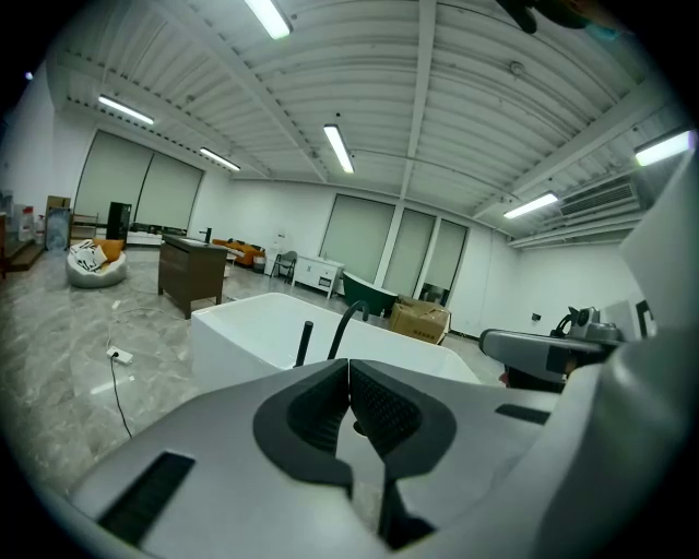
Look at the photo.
Please report the distance between the lens and the point at (494, 363).
Answer: The camera is 7.8 ft from the point at (494, 363).
How far off is the point at (377, 239) from whoever took this picture?
Answer: I'd say 13.0 ft.
For this image, determine the depth of the point at (285, 281).
Answer: Roughly 13.0 ft from the viewpoint.
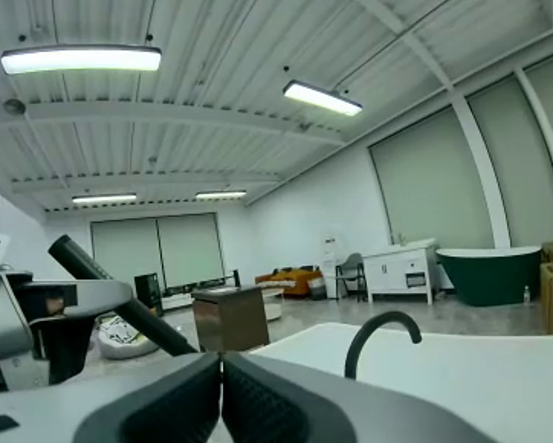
Please report the distance between the lens and the point at (287, 222).
Answer: The camera is 18.9 ft from the point at (287, 222).
How far off is the point at (197, 312) from whoever took this picture?
Answer: I'd say 7.4 ft.
For this image, determine the depth of the point at (200, 164).
Answer: Roughly 13.3 ft from the viewpoint.
